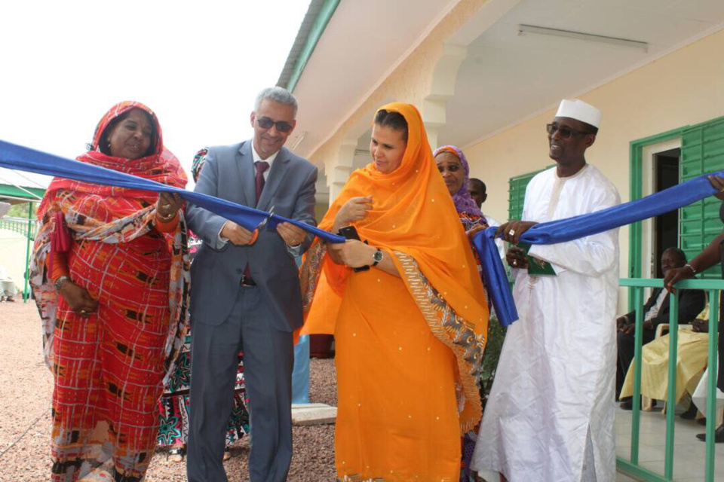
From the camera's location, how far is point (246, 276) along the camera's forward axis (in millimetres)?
2551

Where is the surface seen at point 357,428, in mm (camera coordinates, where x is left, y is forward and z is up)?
(22, 2512, -845)

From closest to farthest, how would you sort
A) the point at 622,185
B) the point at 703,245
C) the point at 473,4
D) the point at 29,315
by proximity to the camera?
the point at 473,4 < the point at 703,245 < the point at 622,185 < the point at 29,315

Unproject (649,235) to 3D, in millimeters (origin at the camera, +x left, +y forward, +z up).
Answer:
(-3618, 7035, 71)

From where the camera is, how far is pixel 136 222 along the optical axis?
2545mm

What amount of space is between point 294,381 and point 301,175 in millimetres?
2604

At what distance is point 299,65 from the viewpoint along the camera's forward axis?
777 cm

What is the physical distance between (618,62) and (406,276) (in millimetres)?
5865

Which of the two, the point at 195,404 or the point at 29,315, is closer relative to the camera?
the point at 195,404

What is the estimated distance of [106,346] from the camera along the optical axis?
265 centimetres

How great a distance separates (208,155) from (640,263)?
6110 millimetres

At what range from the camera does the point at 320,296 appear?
2.88 meters

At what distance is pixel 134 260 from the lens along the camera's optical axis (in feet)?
8.77

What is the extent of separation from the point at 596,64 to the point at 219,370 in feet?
20.8

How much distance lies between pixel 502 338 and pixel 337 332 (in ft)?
4.49

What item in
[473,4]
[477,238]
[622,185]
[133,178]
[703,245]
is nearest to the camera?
[133,178]

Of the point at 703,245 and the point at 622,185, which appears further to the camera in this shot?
the point at 622,185

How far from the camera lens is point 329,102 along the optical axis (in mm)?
9391

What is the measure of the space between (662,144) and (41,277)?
6.75 m

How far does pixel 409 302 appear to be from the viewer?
2.54 metres

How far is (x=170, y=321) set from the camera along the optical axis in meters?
2.73

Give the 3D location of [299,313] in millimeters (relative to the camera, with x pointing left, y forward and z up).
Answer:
(296, 2666, -347)

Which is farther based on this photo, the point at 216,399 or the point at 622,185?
the point at 622,185
